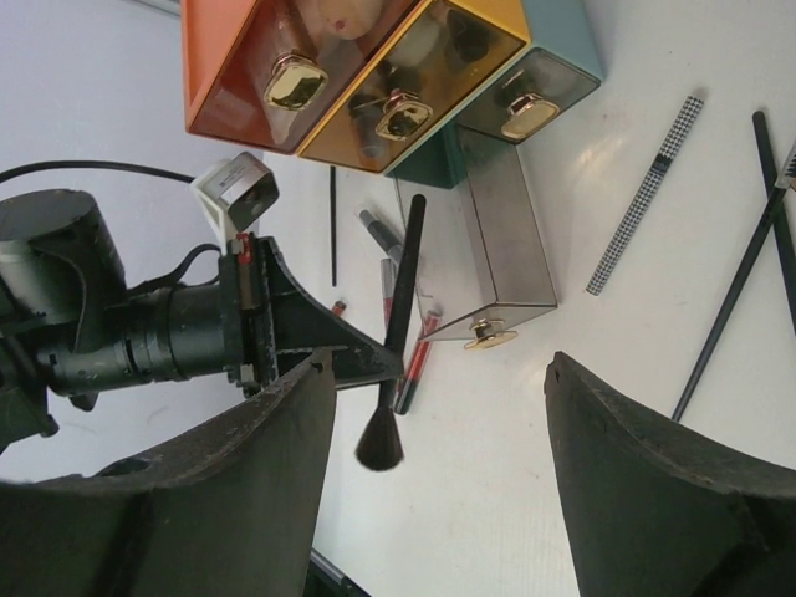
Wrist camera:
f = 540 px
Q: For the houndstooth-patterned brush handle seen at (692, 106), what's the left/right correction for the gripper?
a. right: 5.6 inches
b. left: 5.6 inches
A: a
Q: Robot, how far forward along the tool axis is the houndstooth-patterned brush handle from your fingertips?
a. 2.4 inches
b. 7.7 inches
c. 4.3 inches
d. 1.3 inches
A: b
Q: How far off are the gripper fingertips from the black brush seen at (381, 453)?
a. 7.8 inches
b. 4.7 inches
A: a
